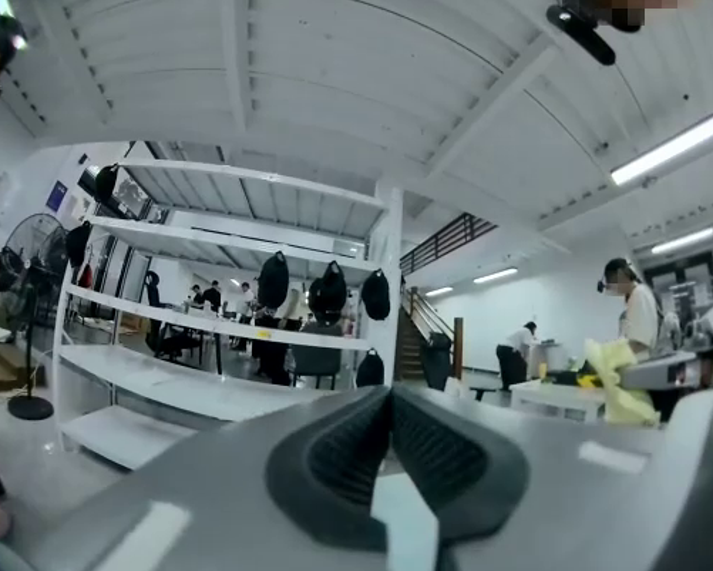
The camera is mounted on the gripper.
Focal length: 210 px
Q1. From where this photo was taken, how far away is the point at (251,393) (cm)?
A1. roughly 117.6 cm

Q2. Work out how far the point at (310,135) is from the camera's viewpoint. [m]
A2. roughly 1.847 m

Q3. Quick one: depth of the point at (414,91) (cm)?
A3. roughly 133.8 cm

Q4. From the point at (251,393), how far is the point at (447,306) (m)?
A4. roughly 5.565 m

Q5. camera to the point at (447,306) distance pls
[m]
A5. roughly 5.719 m

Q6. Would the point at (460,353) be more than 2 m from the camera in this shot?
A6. yes

